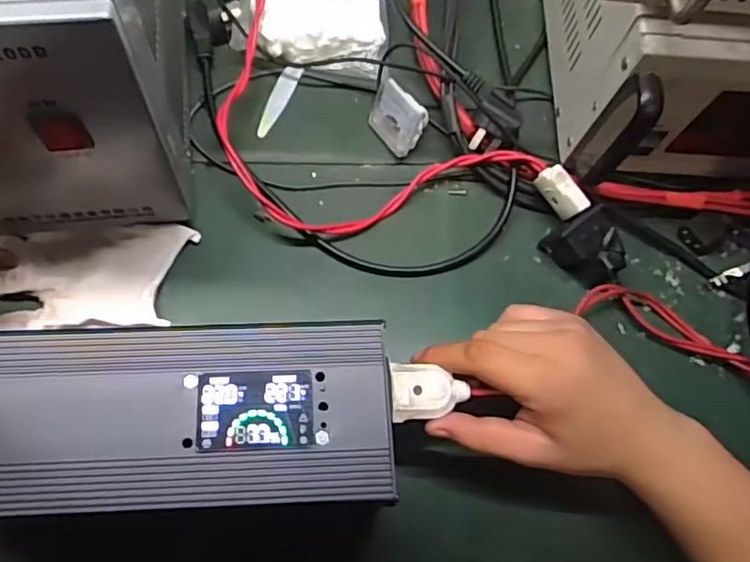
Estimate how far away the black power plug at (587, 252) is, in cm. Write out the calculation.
Edge pixels: (540, 251), (607, 210)
Real size ≈ 5.7 cm
Apparent size = sqrt((607 - 540)^2 + (251 - 210)^2) = 79 px
Focal length ≈ 590 px
Depth = focal length * real size / apparent size = 590 * 5.7 / 79 = 42.6 cm
